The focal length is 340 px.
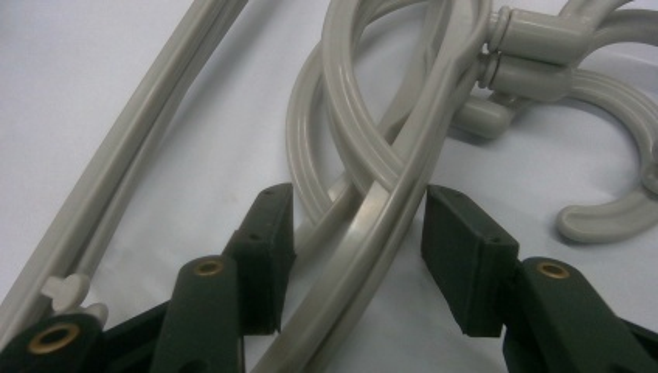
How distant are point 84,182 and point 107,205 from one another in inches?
0.56

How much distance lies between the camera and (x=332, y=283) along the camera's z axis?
0.258 ft

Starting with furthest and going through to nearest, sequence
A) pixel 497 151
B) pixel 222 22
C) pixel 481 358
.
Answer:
pixel 222 22, pixel 497 151, pixel 481 358

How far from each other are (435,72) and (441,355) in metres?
0.09

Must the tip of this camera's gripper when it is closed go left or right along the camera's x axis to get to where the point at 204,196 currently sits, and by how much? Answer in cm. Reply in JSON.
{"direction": "left", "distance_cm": 5.9}

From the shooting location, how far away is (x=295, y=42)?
0.518 feet

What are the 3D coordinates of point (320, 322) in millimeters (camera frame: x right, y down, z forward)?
(-2, 29, 73)

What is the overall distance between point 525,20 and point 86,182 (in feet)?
0.55

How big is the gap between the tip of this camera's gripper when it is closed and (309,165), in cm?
2.4

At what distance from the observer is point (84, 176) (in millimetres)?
139

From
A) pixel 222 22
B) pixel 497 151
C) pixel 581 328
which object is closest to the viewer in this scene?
pixel 581 328

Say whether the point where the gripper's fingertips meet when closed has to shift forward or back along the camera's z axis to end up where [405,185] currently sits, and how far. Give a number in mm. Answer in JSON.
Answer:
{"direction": "back", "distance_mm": 20}

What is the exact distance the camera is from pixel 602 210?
0.341 feet

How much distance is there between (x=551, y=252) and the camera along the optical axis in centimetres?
10.5

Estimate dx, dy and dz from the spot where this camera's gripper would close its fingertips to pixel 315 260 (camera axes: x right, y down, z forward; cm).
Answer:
(-1.3, 1.9, 0.3)

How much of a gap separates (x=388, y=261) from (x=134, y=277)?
9.7 centimetres

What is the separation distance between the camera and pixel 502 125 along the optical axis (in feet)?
0.38

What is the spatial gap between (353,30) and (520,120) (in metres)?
0.07

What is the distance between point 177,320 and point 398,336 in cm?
7.4

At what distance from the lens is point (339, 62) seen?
3.47 inches

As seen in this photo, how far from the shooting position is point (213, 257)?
0.07 metres

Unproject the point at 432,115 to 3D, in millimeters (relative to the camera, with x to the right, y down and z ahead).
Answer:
(30, -20, 97)

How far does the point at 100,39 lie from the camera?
185mm

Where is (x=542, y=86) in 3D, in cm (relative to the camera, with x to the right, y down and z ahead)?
(7.0, -3.3, 10.9)

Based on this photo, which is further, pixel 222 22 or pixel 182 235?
pixel 222 22

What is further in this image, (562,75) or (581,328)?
(562,75)

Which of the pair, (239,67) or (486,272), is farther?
(239,67)
